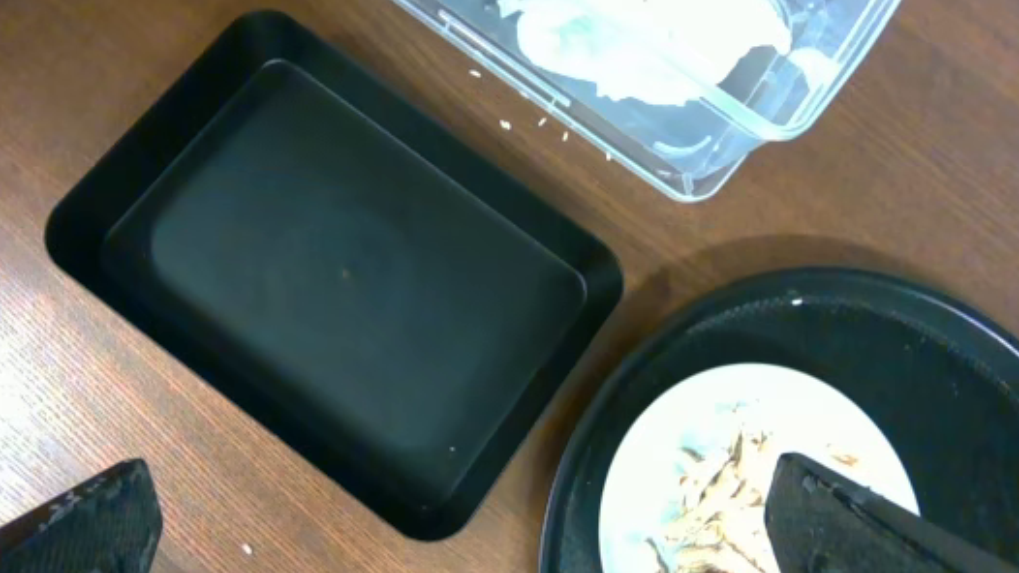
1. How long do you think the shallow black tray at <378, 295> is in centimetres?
27.8 cm
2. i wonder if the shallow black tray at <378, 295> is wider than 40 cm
no
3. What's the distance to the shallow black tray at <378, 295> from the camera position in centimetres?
37.4 cm
